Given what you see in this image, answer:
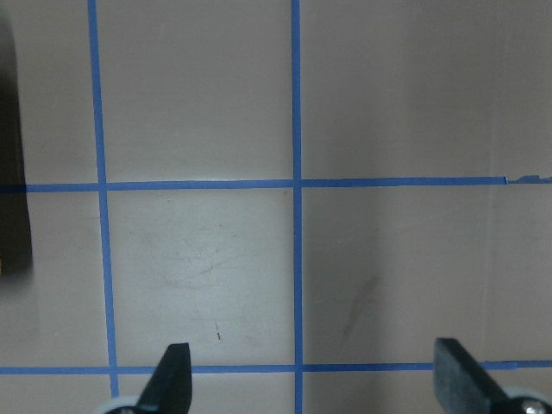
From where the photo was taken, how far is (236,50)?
469 mm

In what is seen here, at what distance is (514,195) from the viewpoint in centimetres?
48.6

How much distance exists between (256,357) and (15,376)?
0.316m

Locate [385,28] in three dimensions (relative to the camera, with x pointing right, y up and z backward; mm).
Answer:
(123, 207, -465)

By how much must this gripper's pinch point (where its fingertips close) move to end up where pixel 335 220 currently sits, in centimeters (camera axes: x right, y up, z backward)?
(5.6, 4.1, -33.1)

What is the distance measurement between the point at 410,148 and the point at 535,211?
173mm

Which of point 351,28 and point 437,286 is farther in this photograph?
point 437,286

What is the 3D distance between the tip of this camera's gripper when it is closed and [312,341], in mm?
368

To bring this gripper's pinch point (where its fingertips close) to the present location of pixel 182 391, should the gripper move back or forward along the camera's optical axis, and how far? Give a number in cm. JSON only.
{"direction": "back", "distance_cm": 2.7}

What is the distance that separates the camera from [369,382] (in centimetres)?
51.4

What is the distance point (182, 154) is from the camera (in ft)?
1.586

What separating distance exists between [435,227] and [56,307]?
0.486 metres

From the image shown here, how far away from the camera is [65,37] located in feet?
1.537

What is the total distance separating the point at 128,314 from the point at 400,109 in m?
0.421

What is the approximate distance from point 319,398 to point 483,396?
0.452m

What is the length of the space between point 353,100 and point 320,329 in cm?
28.6

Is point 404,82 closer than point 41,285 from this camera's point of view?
Yes

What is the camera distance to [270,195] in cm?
48.8

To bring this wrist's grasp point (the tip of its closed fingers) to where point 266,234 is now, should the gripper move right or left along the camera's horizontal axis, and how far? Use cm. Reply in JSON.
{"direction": "left", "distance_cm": 2.9}

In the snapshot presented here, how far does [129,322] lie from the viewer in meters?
0.507

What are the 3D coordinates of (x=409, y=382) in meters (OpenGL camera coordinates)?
(0.167, -0.228, -0.514)

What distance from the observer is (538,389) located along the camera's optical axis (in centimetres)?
51.4

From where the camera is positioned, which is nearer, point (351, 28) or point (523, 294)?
point (351, 28)

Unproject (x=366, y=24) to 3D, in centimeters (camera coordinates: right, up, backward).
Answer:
(10.1, 21.2, -46.5)

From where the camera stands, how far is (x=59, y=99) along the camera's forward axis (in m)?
0.477
